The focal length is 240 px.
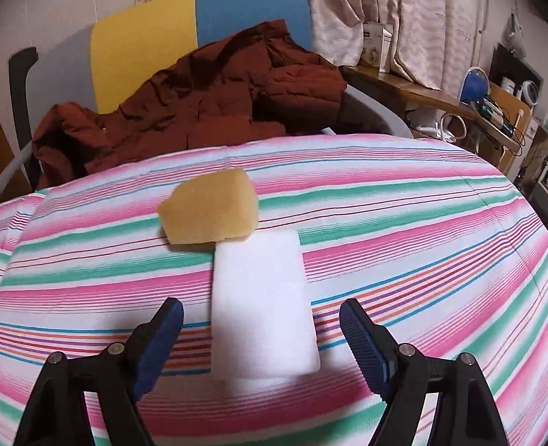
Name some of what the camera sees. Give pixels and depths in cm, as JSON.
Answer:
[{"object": "striped cloth", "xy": [415, 236], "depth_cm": 18.4}]

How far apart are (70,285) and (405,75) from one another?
1.151m

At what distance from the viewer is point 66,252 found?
0.157 m

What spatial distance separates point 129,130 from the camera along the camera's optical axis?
0.536 meters

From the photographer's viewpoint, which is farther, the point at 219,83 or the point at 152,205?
the point at 219,83

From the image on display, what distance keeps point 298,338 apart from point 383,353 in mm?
53

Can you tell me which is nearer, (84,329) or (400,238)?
(84,329)

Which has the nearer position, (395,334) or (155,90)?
(395,334)

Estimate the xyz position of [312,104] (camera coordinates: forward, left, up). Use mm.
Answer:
(541, -102, 303)

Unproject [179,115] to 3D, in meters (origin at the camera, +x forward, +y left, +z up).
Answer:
(0.603, 0.273, 0.320)

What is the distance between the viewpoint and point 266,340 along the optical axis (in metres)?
0.111

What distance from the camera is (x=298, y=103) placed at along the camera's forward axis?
53.7 cm

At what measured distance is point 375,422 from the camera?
88 millimetres

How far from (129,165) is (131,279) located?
0.175m

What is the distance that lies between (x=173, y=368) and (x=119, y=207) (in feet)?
0.543

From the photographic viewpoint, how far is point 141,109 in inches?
21.95

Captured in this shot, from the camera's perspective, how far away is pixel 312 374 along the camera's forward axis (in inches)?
4.40

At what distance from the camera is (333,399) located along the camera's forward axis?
10.1 centimetres
